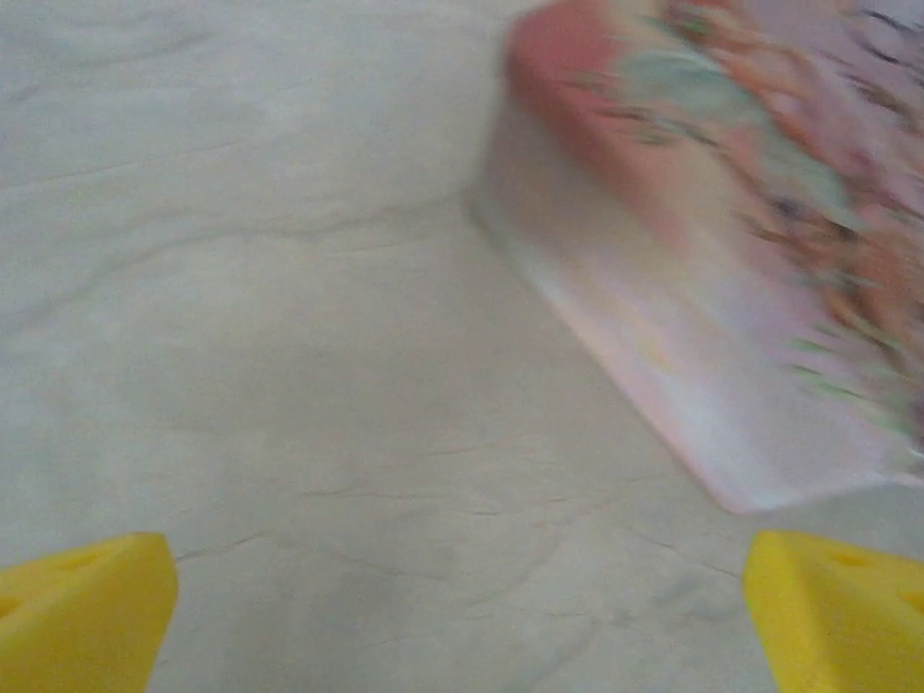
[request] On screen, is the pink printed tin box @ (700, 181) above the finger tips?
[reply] Yes.
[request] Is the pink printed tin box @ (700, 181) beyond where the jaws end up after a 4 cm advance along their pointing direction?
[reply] yes
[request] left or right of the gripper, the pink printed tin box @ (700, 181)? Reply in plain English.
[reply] Right, that's it.
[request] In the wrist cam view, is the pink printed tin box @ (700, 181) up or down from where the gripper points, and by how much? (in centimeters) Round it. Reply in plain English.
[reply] You need 4 cm up.
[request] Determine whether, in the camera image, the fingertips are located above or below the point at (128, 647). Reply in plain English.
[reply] The fingertips appear above the point at (128, 647) in the camera image.
